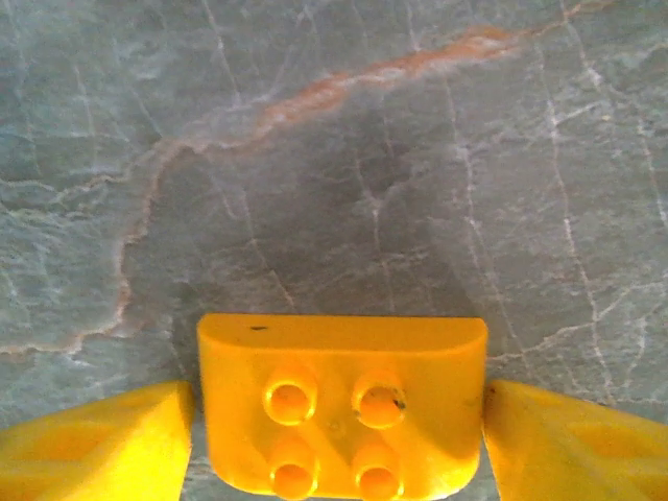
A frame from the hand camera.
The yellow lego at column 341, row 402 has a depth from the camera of 7.9 cm.
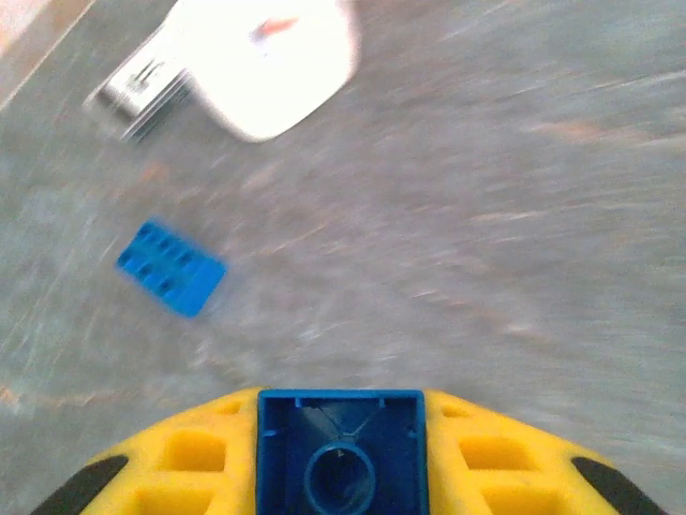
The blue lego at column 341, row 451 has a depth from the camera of 7.1 cm.
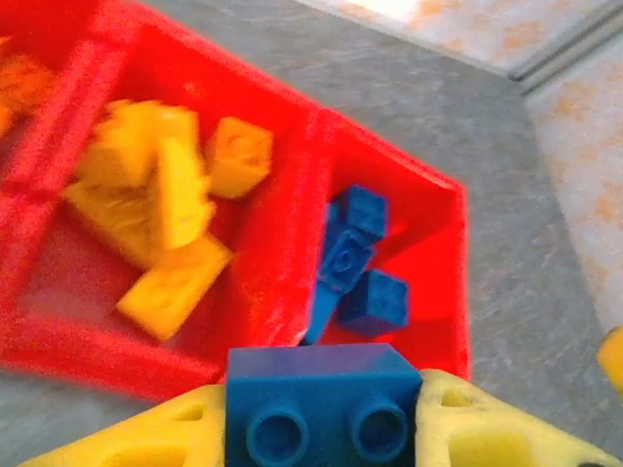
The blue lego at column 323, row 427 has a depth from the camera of 7.8 cm.
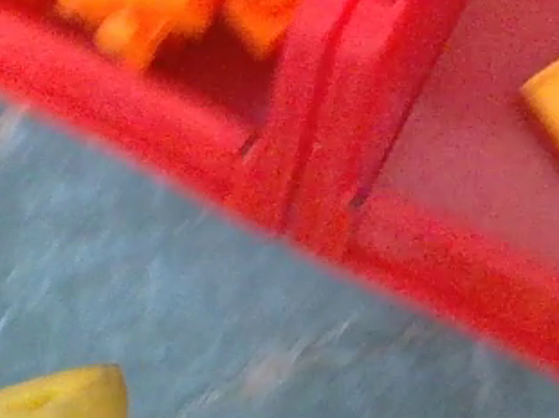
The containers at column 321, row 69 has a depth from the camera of 14.0 cm.
